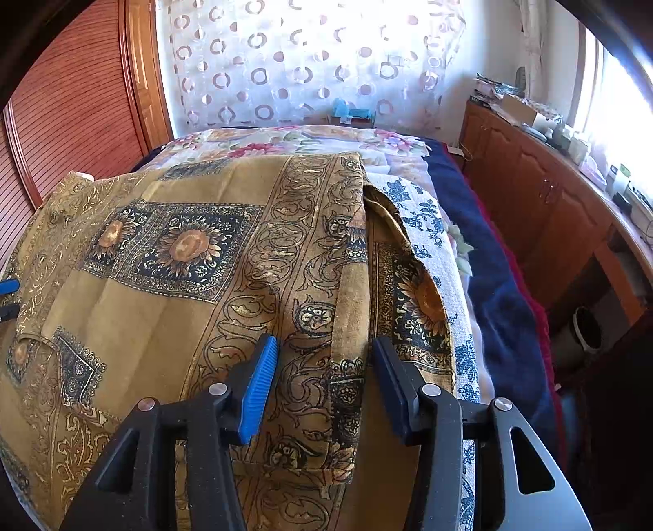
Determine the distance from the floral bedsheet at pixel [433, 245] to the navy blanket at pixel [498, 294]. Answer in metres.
Around 0.420 m, point to point.

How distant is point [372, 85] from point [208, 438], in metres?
That's roughly 1.951 m.

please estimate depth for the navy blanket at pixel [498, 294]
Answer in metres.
The camera is 0.461 m from the navy blanket at pixel [498, 294].

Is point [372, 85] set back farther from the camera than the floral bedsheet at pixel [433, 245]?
Yes.

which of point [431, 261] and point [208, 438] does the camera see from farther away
The farther one is point [431, 261].

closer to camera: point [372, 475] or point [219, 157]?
Should be point [372, 475].

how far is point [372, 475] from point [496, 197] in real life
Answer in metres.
Roughly 1.561 m in a straight line.

